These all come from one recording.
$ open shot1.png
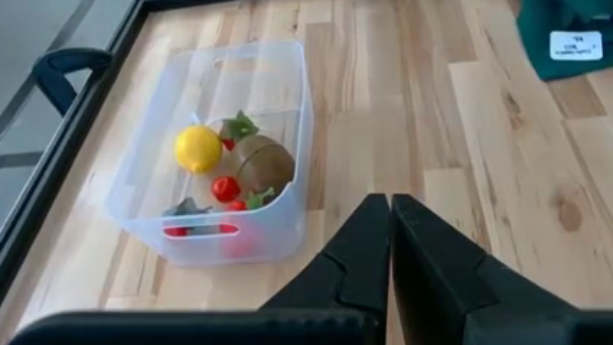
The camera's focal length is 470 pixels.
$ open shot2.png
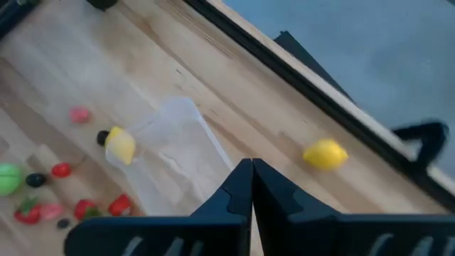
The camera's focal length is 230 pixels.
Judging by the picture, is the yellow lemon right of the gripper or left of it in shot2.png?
Right
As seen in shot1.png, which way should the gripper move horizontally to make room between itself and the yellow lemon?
Right
